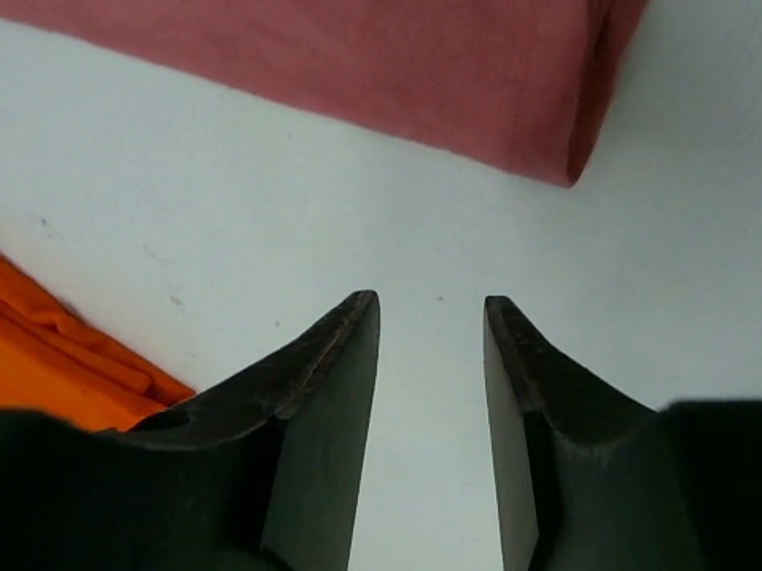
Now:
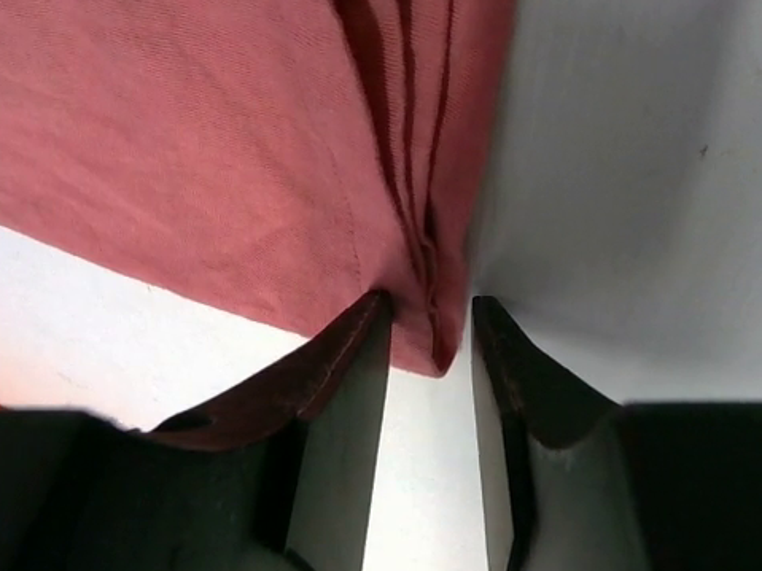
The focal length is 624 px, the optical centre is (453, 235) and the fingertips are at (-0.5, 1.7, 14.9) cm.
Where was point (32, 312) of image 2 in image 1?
[143, 177]
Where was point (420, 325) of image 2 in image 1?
[558, 144]
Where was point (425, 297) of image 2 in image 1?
[574, 115]
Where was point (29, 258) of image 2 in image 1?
[177, 108]
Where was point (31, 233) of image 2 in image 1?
[202, 72]
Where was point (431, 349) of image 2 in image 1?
[565, 164]
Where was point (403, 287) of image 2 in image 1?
[558, 102]
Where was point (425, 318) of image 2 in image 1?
[566, 137]
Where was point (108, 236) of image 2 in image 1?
[285, 70]
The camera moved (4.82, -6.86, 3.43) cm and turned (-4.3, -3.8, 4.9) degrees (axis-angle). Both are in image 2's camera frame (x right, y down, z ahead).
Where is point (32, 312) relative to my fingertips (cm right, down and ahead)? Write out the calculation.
Same point in image 1: (143, 177)
Lens distortion: small
Without the rotation = (143, 177) rotated by (4.3, 3.8, -4.9) degrees = (185, 156)
Parallax in y = 156 − 312 = -156 px
Pixels from centre = 156 − 235 = -79 px
Depth = (focal length × move down − pixels from centre × move ahead) / parallax = (624 × (-6.86) − (-79) × 3.43) / (-156) = (-4280.64 − (-270.97)) / (-156) = -4009.67 / (-156) = 25.7 cm
Right of the camera ≈ -17.6 cm
Down from the camera ≈ 3.2 cm
Offset = (right, down, depth) − fingertips = (-17.6, 3.2, 25.7) − (-0.5, 1.7, 14.9) = (-17.1, 1.5, 10.8) cm
Between the fingers? no
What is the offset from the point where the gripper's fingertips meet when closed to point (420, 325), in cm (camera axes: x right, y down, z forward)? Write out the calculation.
Same point in image 1: (558, 144)
Lens distortion: small
Without the rotation = (558, 144) rotated by (4.3, 3.8, -4.9) degrees = (592, 83)
Parallax in y = 83 − 325 = -242 px
Pixels from centre = 83 − 235 = -152 px
Depth = (focal length × move down − pixels from centre × move ahead) / parallax = (624 × (-6.86) − (-152) × 3.43) / (-242) = (-4280.64 − (-521.36)) / (-242) = -3759.28 / (-242) = 15.5 cm
Right of the camera = (x − centre x) × depth / focal length = (420 − 453) × 15.5 / 624 = -0.8 cm
Down from the camera = (y − centre y) × depth / focal length = (325 − 235) × 15.5 / 624 = 2.2 cm
Offset = (right, down, depth) − fingertips = (-0.8, 2.2, 15.5) − (-0.5, 1.7, 14.9) = (-0.3, 0.5, 0.6) cm
Between the fingers? yes
